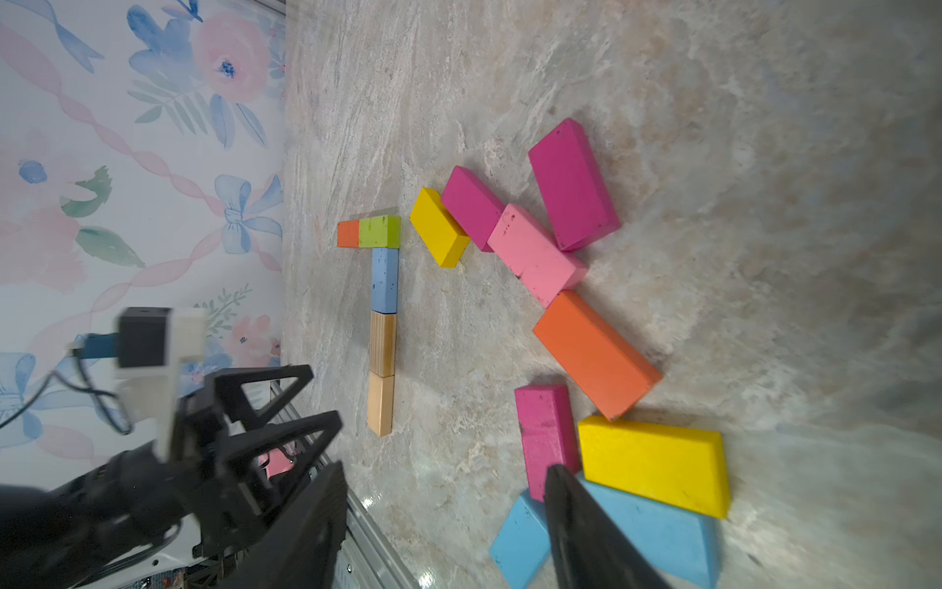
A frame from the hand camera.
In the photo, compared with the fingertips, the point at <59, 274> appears higher.
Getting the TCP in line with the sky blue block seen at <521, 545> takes 4.3 centimetres to the right and 13.2 centimetres down.
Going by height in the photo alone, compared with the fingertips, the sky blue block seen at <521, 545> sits lower.
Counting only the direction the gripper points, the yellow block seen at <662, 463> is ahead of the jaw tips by 3.7 centimetres.
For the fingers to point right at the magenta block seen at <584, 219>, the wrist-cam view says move up.
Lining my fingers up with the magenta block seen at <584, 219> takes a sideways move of 6.7 centimetres to the right.
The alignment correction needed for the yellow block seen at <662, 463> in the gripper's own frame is 9.3 centimetres to the right and 3.9 centimetres down.
